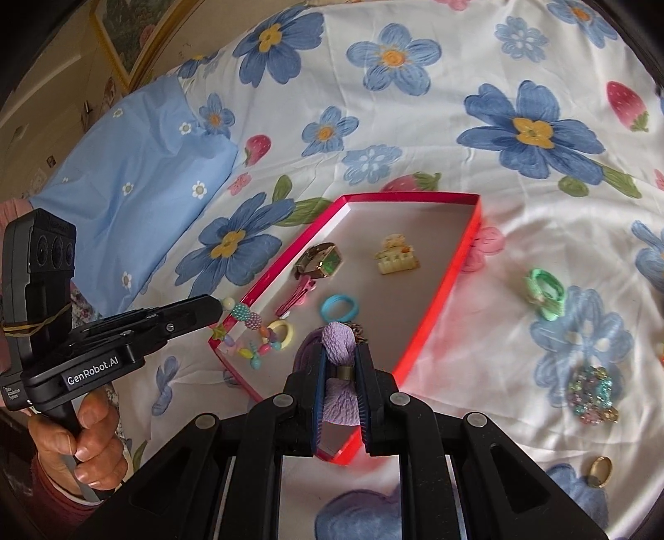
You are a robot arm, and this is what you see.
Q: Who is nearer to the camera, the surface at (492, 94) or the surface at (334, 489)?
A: surface at (334, 489)
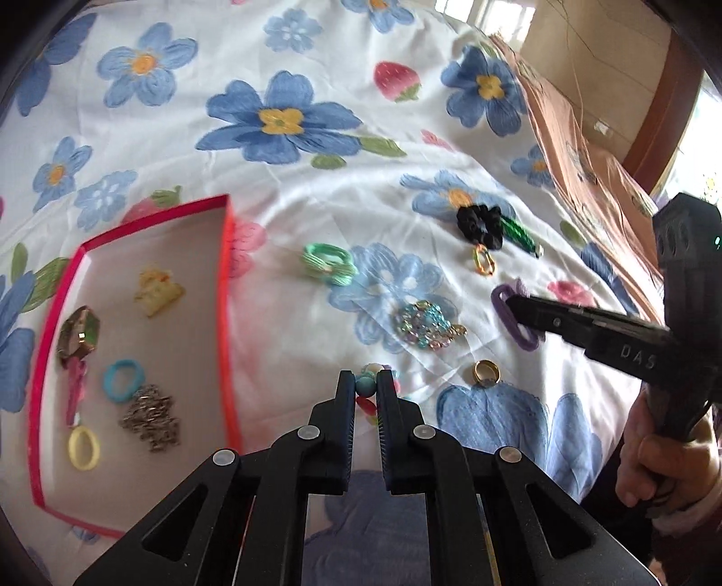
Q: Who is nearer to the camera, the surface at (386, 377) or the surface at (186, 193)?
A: surface at (386, 377)
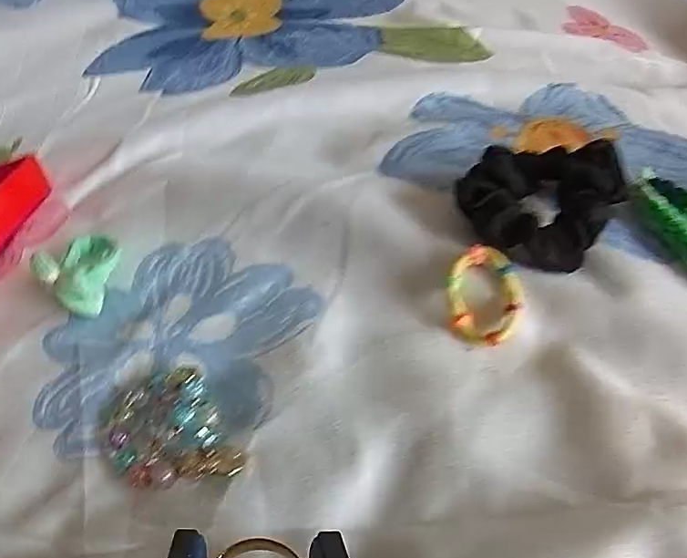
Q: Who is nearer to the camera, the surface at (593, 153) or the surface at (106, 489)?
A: surface at (106, 489)
